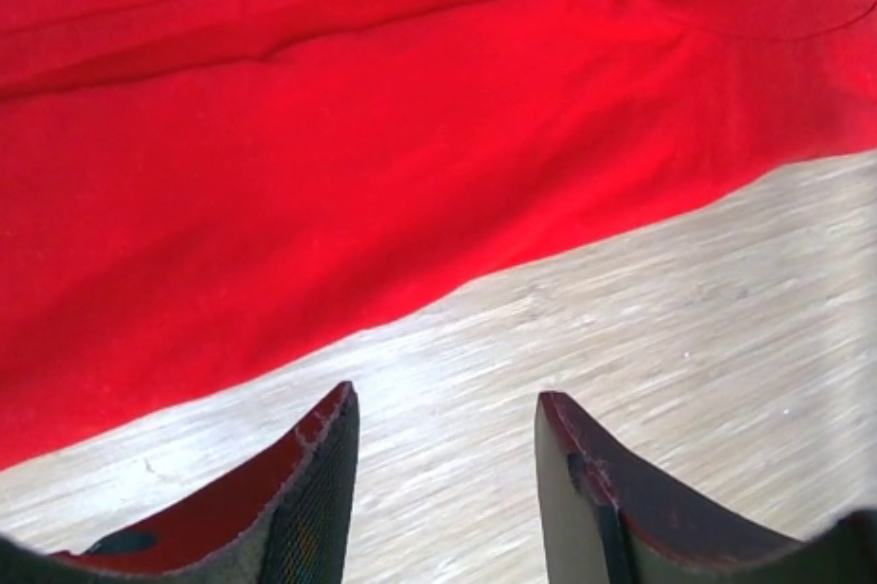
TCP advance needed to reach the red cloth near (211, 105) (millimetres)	125
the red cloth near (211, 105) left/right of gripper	left
